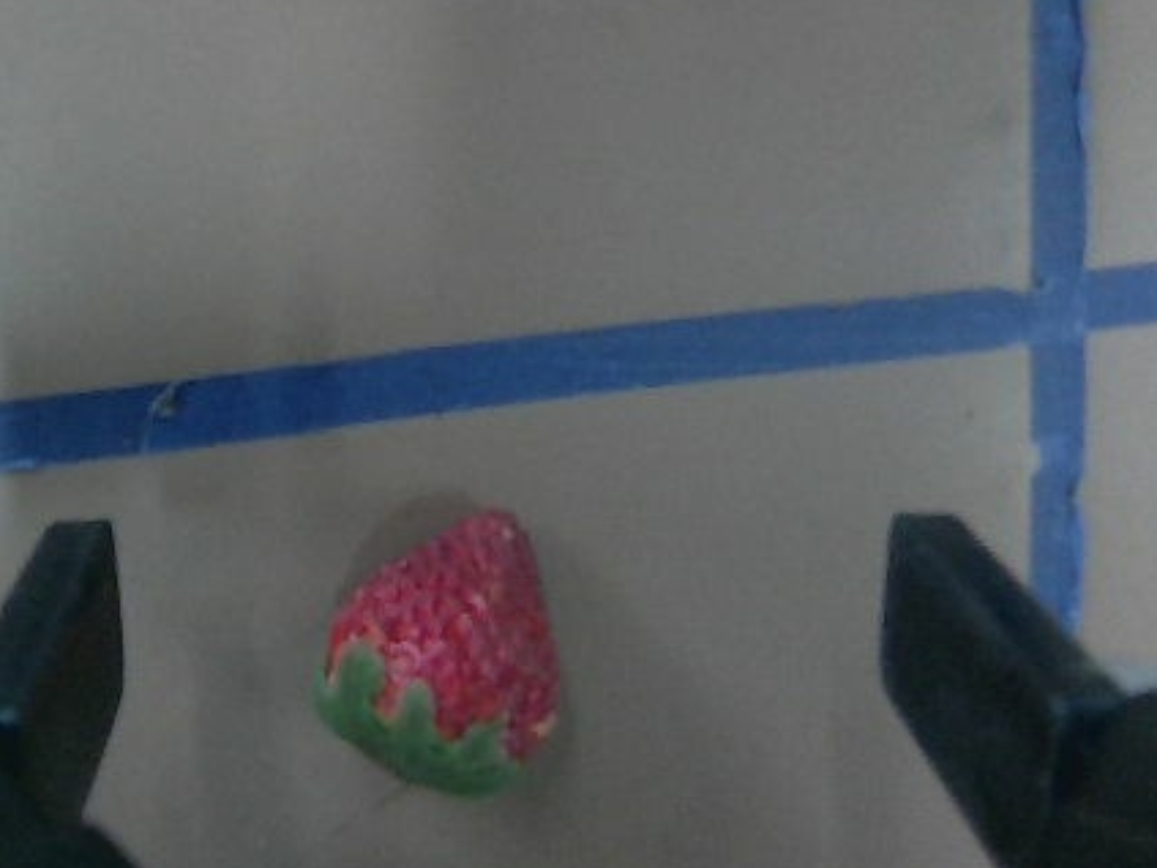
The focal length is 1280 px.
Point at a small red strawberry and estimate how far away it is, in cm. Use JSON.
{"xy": [443, 648], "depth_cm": 16.1}
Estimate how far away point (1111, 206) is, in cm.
20.0
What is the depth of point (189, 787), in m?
0.185
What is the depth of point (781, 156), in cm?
18.8
